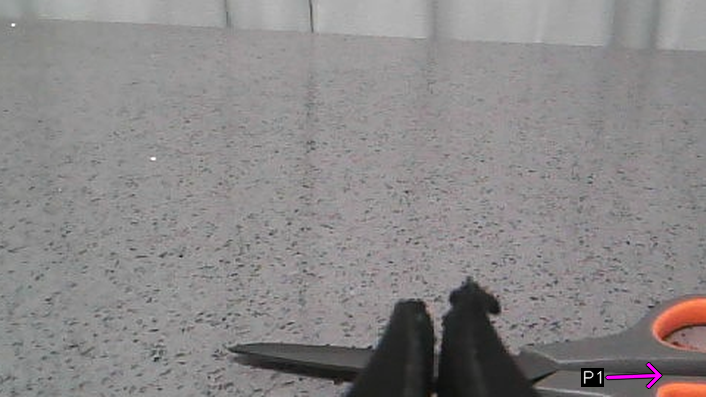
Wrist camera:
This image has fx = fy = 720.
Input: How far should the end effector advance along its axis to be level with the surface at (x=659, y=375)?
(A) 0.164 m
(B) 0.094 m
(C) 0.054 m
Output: B
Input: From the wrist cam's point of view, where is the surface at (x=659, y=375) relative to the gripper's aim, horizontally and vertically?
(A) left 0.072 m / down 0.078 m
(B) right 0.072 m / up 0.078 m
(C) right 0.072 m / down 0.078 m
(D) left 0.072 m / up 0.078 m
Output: C
